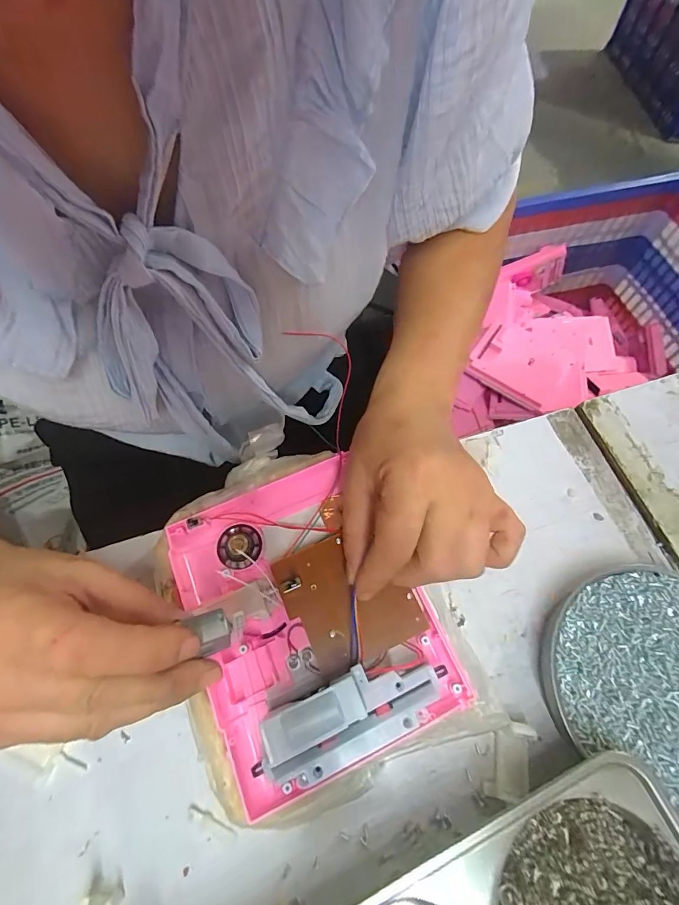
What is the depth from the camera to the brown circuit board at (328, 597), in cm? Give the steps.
Edge pixels: (314, 542), (380, 657)
Real size across the view ≈ 8.1 cm
Apparent size = √((380 − 314)² + (657 − 542)²) = 133 px
Focal length ≈ 400 px
Depth = focal length × real size ÷ apparent size = 400 × 8.1 ÷ 133 = 24.4 cm
